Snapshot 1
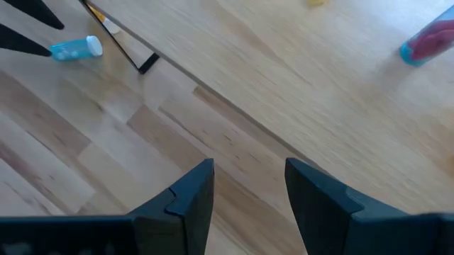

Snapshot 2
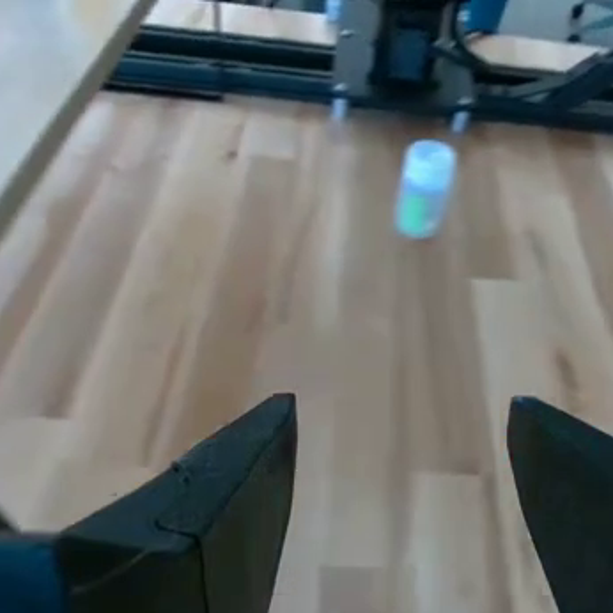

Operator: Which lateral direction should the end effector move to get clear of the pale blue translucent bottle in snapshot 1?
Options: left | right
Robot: right
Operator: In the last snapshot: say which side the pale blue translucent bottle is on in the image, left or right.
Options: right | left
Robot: right
